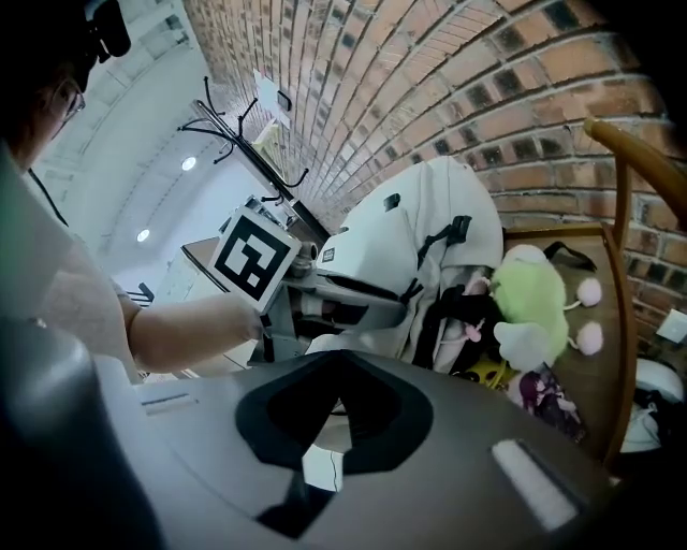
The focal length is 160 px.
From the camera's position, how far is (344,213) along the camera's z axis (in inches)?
50.49

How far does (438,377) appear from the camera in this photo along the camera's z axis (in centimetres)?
6.4

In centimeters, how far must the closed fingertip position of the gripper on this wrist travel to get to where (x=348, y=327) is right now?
5.3

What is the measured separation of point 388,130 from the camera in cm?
38.2

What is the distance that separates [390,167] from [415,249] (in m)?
0.485

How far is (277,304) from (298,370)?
60mm

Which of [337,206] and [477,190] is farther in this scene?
[337,206]

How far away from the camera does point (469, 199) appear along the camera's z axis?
157 mm

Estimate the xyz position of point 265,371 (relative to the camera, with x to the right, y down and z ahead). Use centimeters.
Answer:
(-3.9, 5.0, 6.9)

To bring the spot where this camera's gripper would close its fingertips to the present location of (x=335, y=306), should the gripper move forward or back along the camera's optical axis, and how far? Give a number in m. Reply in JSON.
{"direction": "forward", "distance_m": 0.045}

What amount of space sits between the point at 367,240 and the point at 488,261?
171 mm

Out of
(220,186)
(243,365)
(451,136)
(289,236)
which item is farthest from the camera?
(220,186)

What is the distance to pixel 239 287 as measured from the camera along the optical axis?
0.377ft

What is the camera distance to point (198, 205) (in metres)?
4.081

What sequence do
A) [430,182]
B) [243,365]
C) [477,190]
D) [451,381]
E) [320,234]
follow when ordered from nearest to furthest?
[451,381] → [477,190] → [430,182] → [320,234] → [243,365]

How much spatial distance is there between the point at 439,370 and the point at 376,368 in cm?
9.4

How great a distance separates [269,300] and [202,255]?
2.437 meters

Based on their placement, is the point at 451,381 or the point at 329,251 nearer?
the point at 451,381

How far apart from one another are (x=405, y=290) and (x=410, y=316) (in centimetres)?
3.1

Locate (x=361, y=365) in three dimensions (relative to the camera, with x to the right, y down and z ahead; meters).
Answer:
(0.010, 0.052, 0.083)

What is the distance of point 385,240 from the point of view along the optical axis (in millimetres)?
224

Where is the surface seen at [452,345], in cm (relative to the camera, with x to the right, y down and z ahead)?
(10.2, 6.8, 12.6)

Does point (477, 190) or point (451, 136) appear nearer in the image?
point (477, 190)

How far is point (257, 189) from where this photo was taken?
4.626 metres

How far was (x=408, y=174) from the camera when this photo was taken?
0.231 m

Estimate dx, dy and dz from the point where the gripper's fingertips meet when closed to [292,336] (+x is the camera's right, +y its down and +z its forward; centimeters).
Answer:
(-3.8, 0.5, 2.8)

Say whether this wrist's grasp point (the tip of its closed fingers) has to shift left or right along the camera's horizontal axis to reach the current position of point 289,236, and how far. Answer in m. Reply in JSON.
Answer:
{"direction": "left", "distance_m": 0.033}
